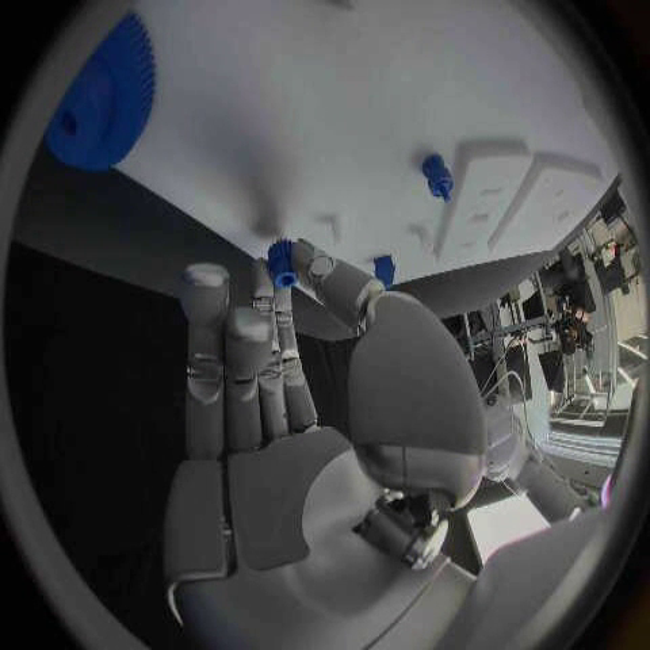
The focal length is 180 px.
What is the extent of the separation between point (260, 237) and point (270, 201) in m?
0.034

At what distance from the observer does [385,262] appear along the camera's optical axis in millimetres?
167

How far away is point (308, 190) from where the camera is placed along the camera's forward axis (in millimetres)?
96

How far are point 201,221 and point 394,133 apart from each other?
0.123 meters

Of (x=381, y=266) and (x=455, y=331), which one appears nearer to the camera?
(x=381, y=266)

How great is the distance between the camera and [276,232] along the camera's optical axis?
0.127 m

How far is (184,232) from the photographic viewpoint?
0.108 m

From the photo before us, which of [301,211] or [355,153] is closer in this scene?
[355,153]

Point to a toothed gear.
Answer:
(107, 92)

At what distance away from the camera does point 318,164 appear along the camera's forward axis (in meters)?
0.082

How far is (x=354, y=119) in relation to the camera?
2.39 inches

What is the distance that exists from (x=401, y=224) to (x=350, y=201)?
4.9 cm

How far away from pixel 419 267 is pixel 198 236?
0.227 m

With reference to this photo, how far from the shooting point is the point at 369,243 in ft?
0.494

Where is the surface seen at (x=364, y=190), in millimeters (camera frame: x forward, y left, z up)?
(99, -28, 66)

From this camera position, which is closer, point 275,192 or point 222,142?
point 222,142

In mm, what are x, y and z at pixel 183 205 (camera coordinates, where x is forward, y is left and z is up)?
(85, 84, 59)

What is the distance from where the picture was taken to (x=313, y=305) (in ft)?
0.964
